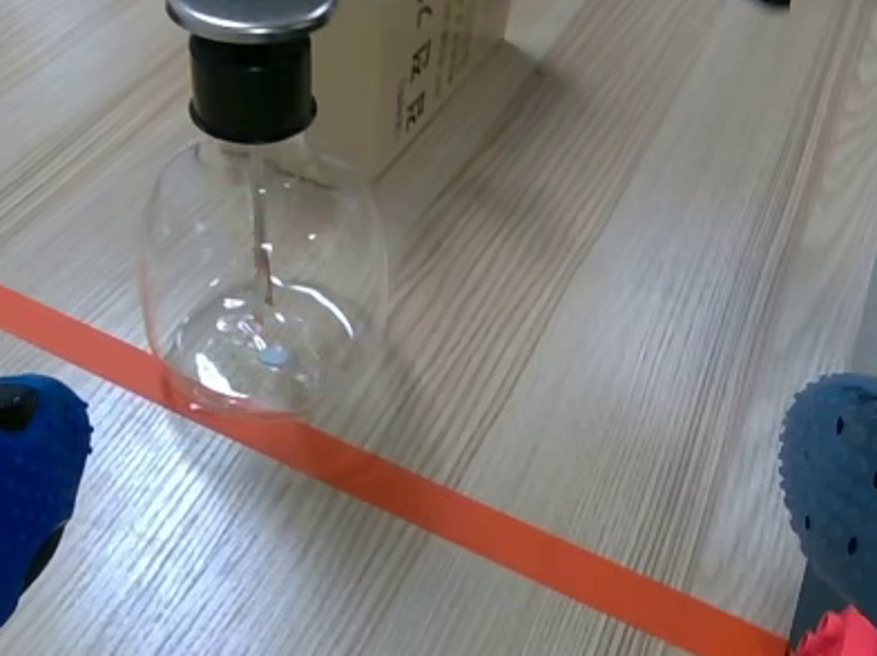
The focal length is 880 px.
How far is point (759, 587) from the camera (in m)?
0.304
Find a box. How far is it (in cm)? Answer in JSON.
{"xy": [413, 30], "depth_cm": 40.2}
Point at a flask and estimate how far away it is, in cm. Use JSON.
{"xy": [264, 242], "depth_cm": 29.6}
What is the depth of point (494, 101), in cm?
48.8
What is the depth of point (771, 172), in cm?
45.5
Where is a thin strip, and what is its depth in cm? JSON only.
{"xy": [552, 561], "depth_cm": 30.9}
